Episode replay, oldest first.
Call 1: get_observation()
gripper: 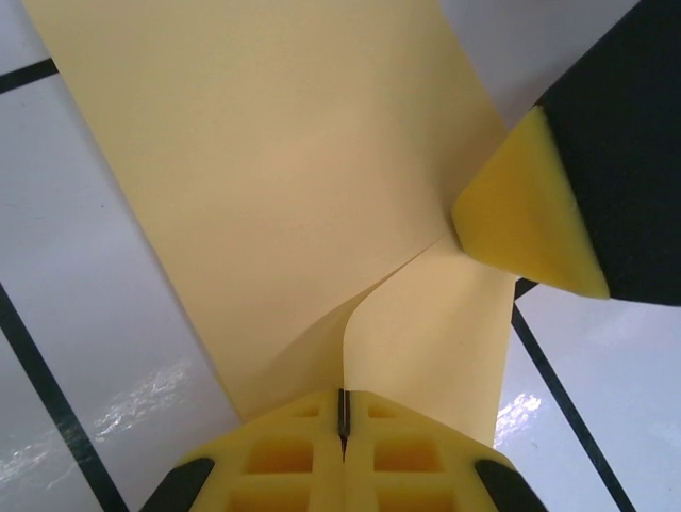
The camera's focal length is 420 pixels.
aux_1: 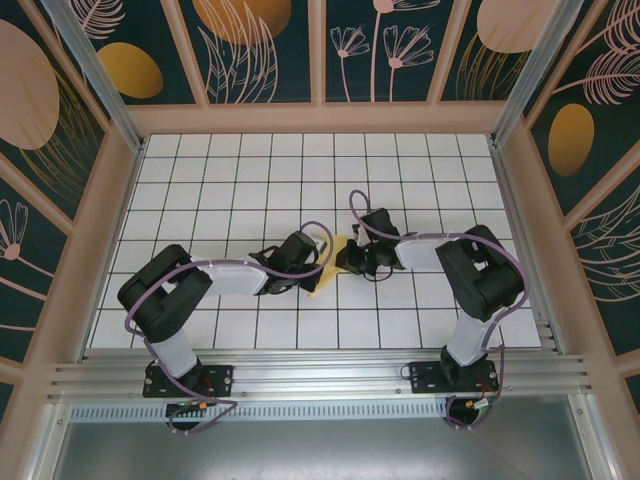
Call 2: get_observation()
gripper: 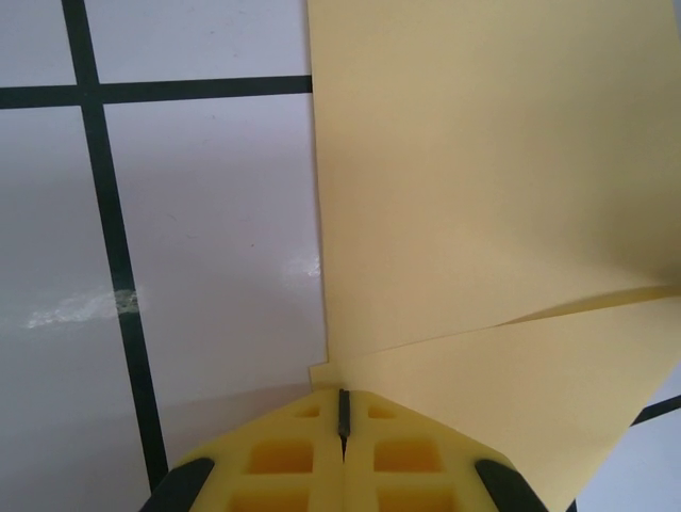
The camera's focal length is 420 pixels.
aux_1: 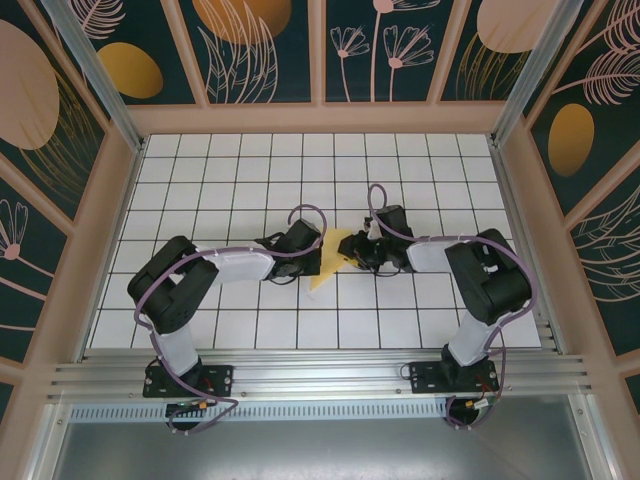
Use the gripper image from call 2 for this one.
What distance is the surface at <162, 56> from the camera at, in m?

0.085 m

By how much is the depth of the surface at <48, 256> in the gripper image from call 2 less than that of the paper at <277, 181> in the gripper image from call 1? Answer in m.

0.022 m

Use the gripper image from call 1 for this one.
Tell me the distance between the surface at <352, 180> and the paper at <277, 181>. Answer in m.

0.019 m

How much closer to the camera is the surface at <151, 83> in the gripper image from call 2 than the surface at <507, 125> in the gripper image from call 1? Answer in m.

0.032 m

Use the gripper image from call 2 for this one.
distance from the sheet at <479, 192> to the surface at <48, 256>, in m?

0.095 m

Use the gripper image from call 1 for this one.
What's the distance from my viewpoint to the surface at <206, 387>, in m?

0.091 m

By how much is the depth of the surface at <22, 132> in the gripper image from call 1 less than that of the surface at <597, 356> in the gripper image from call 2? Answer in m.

0.024 m

